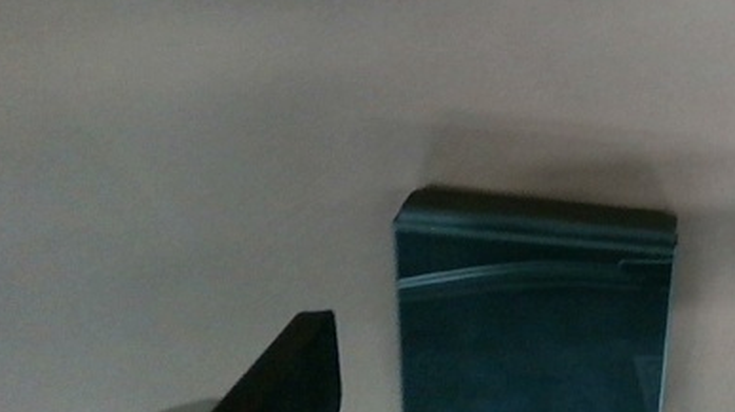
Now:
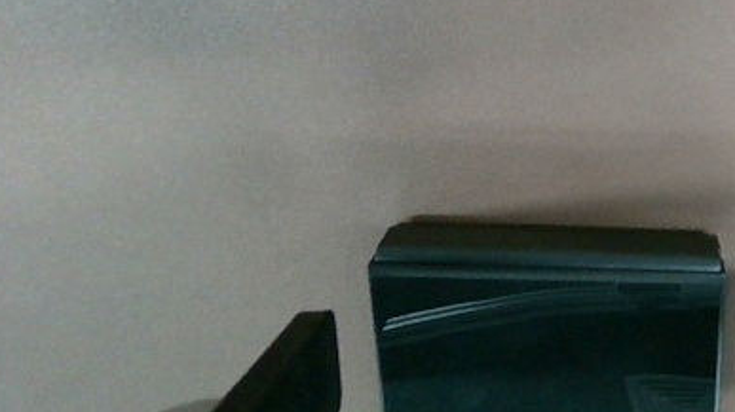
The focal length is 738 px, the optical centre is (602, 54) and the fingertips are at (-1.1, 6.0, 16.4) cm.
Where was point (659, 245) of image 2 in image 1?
[634, 217]
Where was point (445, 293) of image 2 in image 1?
[458, 252]
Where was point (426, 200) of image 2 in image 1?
[444, 170]
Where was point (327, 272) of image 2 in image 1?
[358, 225]
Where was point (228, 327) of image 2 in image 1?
[275, 267]
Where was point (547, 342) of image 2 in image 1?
[539, 297]
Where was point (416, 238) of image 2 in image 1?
[435, 202]
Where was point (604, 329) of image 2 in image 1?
[585, 286]
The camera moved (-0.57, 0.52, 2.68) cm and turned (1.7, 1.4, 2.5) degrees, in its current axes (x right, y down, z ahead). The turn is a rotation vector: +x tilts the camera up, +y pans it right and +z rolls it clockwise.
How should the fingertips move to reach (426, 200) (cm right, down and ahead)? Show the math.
Same point in image 1: (444, 170)
Lens distortion: small
Corrected for the turn = (444, 170) rotated by (-1.7, -1.4, -2.5) degrees = (430, 201)
Shift in x = 430 - 426 = 4 px, too small to triangulate
Depth by eye ≈ 15.8 cm
Right of the camera = (x - centre x) · depth / focal length = (426 - 602) · 15.8 / 738 = -3.8 cm
Down from the camera = (y - centre y) · depth / focal length = (200 - 54) · 15.8 / 738 = 3.1 cm
From the fingertips = (right, down, depth) - fingertips = (-3.8, 3.1, 15.8) - (-1.1, 6.0, 16.4) = (-2.7, -2.9, -0.6) cm
Between the fingers? no
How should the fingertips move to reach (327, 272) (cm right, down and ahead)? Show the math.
Same point in image 1: (358, 225)
Lens distortion: small
Corrected for the turn = (358, 225) rotated by (-1.7, -1.4, -2.5) degrees = (344, 261)
Shift in x = 344 - 327 = 17 px
Pixels from centre = 344 - 602 = -258 px
Depth = (focal length · move right - pixels from centre · move ahead) / shift = (738 · (-0.57) - (-258) · 2.68) / 17 = (-420.66 - (-691.44)) / 17 = 270.78 / 17 = 15.9 cm
Right of the camera = (x - centre x) · depth / focal length = (327 - 602) · 15.9 / 738 = -5.9 cm
Down from the camera = (y - centre y) · depth / focal length = (272 - 54) · 15.9 / 738 = 4.7 cm
From the fingertips = (right, down, depth) - fingertips = (-5.9, 4.7, 15.9) - (-1.1, 6.0, 16.4) = (-4.8, -1.3, -0.5) cm
Between the fingers? maybe
